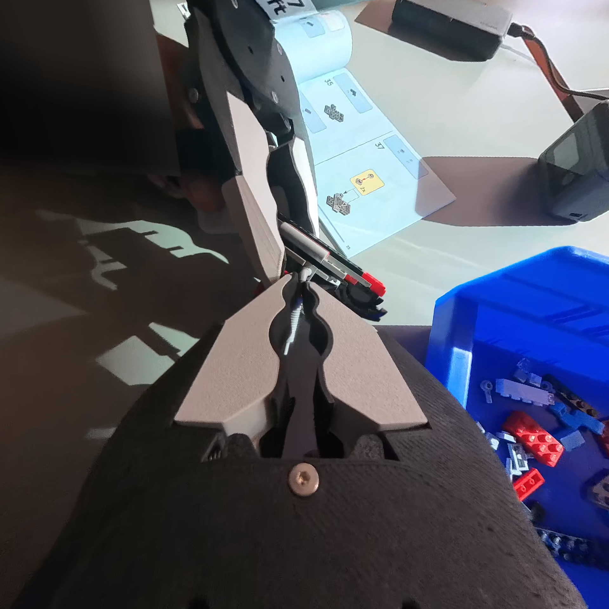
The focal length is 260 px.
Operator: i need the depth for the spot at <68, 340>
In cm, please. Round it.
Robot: approximately 19 cm
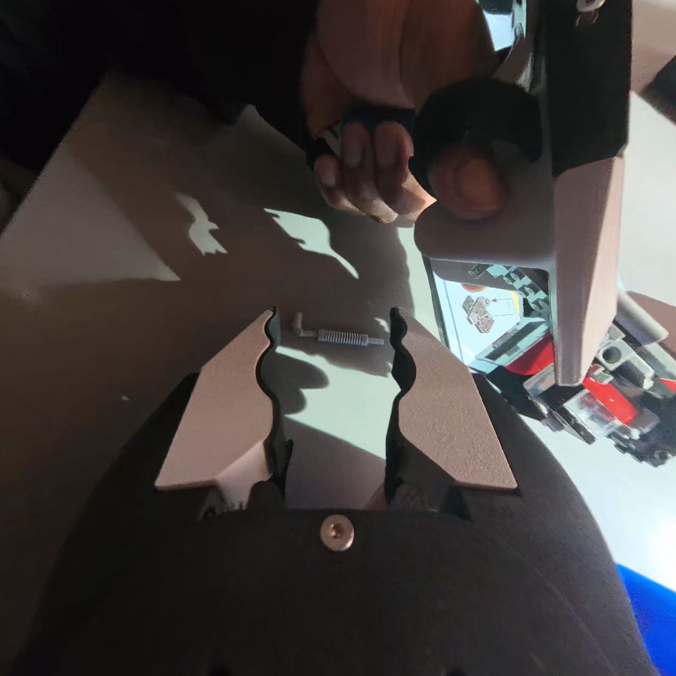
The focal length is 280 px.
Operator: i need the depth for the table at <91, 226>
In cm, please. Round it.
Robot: approximately 18 cm
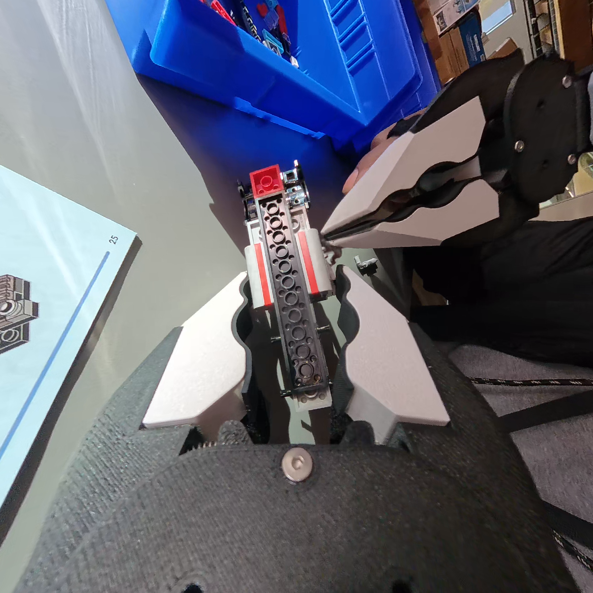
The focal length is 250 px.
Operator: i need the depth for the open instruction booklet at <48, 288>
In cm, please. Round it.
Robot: approximately 9 cm
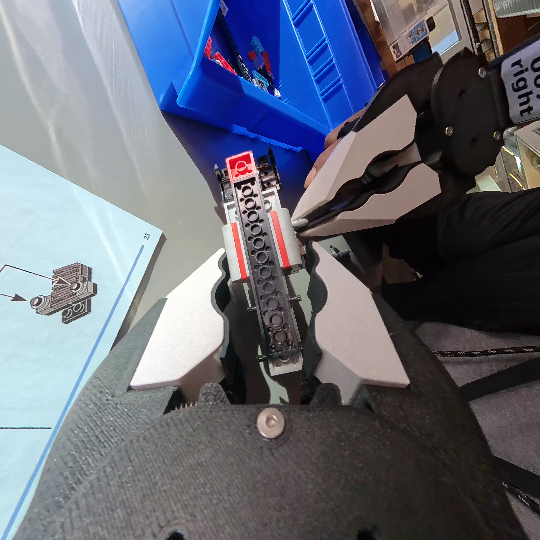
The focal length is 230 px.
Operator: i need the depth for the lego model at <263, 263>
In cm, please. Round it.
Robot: approximately 11 cm
